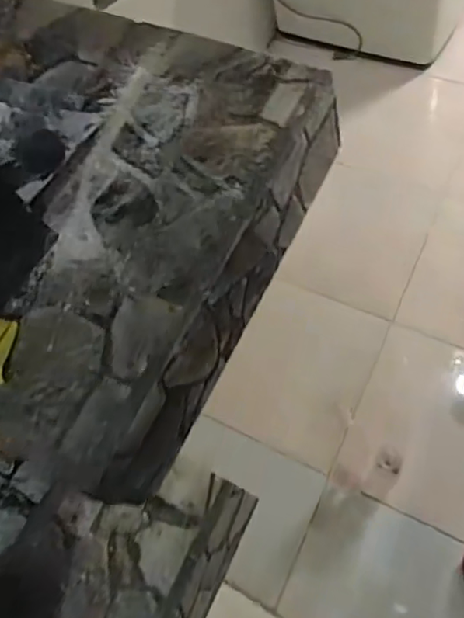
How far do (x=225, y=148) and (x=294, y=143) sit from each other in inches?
1.82

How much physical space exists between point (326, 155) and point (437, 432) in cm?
110.9

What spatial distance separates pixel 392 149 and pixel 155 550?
1328 mm

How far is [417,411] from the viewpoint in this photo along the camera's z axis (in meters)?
1.415

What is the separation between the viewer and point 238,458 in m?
1.357

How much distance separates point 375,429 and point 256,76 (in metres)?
1.147

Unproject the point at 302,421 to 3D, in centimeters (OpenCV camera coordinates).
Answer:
(17.3, 25.6, 140.7)

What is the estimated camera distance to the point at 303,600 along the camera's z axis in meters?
1.272

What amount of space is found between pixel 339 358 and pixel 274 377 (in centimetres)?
17.1

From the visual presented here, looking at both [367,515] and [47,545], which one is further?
[367,515]

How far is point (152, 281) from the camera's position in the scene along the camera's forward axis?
355 mm

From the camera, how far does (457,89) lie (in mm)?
1649

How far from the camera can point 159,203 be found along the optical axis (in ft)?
1.234

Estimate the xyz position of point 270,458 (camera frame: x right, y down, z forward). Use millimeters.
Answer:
(94, 329, 1367)

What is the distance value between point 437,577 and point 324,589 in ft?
0.771

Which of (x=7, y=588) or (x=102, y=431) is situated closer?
(x=102, y=431)

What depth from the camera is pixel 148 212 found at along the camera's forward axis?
376 mm

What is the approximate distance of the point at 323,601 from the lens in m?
1.266

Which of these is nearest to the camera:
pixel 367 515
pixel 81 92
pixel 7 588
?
pixel 81 92

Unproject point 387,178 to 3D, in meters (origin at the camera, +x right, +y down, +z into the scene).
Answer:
(0.434, -0.368, 1.549)

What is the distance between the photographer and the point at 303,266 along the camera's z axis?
1.512 meters

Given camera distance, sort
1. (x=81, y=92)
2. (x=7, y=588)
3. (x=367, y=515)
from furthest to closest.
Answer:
(x=367, y=515), (x=7, y=588), (x=81, y=92)

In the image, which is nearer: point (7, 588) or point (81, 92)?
point (81, 92)
